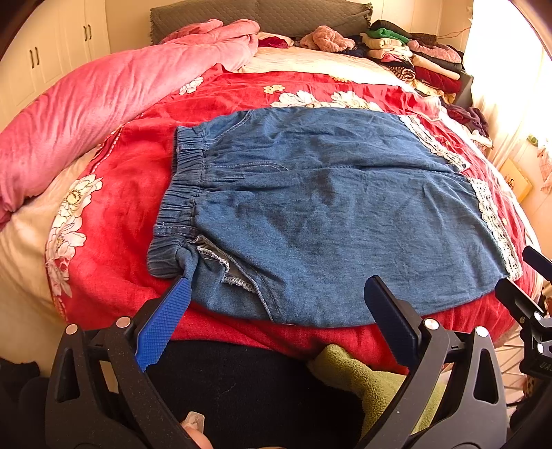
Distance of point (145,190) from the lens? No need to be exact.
Roughly 22 cm.
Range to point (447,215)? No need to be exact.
22 cm, roughly.
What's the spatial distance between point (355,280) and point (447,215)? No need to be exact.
approx 18 cm
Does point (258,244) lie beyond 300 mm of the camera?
No
